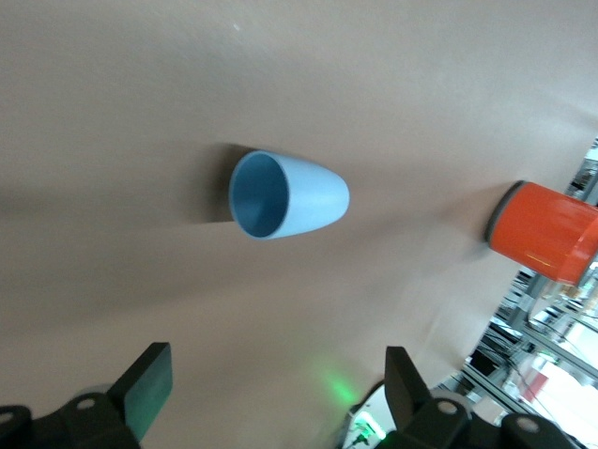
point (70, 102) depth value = 237 mm
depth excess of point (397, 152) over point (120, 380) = 369 mm
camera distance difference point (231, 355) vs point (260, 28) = 170 mm
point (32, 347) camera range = 296 mm
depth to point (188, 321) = 390 mm
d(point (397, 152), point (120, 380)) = 441 mm
